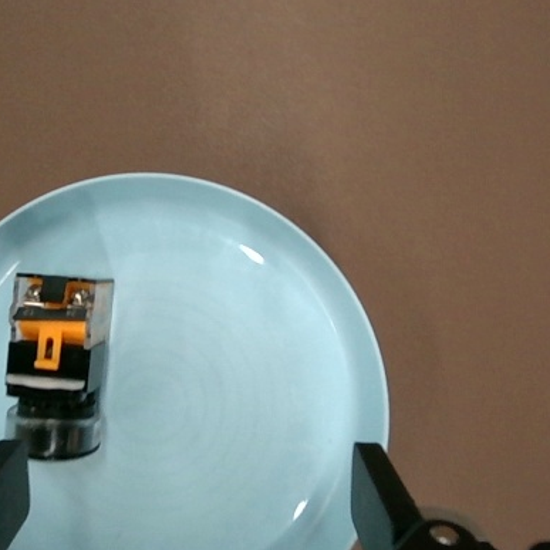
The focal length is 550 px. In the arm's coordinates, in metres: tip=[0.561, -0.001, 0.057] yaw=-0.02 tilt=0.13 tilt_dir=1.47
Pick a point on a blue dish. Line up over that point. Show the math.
Blue dish: at (243, 387)
Where the gripper would land: (198, 423)
Error right in the image ≈ 0.019 m
Error up in the image ≈ 0.014 m
Image right, in the arm's axes = (cos(yaw), sin(yaw)) = (cos(-0.02), sin(-0.02)) = (1.000, -0.020)
Image up, in the arm's axes = (-sin(yaw), cos(yaw)) = (0.020, 1.000)
Move = error right × image right + error up × image up = 0.019 × (1.000, -0.020) + 0.014 × (0.020, 1.000) = (0.019, 0.014) m
New position = tip + move = (0.561, -0.001) + (0.019, 0.014) = (0.580, 0.013) m
Length of the move = √(0.019² + 0.014²) = 0.024 m
Lined up before moving (within 0.02 m)? 0.024 ≥ 0.02, so no
